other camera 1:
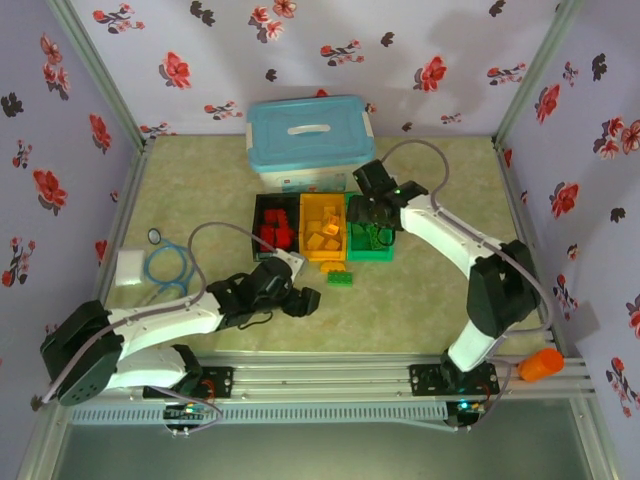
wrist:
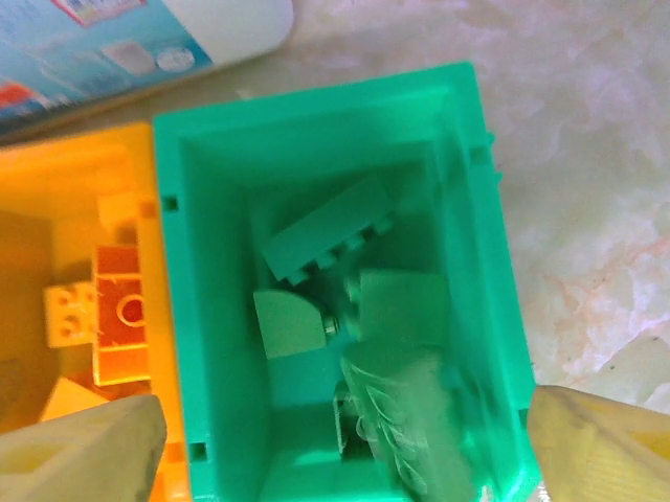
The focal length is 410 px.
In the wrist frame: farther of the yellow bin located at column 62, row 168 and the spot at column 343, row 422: spot at column 343, row 422
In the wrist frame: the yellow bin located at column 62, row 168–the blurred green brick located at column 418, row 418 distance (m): 0.171
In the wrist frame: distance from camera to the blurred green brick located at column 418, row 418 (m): 0.145
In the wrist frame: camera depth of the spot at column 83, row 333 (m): 0.211
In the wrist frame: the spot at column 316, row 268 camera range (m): 0.198
